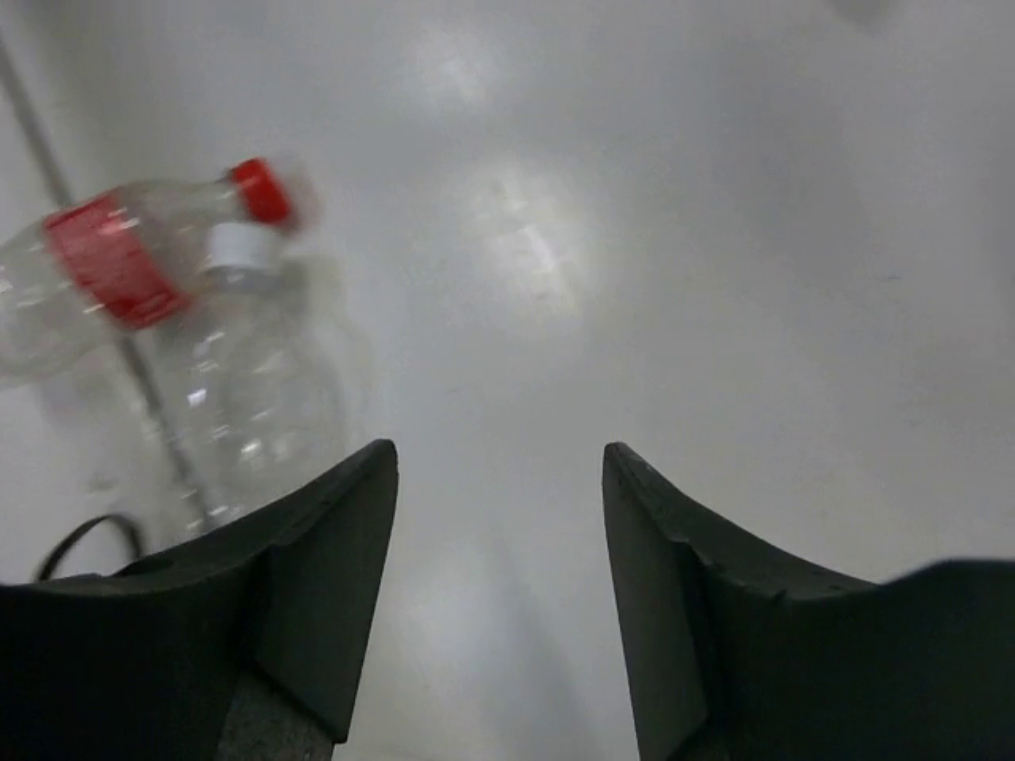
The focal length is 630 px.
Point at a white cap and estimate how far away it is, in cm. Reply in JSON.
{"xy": [238, 244], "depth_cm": 27.1}
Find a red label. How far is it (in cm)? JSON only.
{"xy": [92, 241], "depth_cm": 26.0}
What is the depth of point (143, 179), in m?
0.320
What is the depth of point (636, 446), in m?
0.290
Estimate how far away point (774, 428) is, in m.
0.285
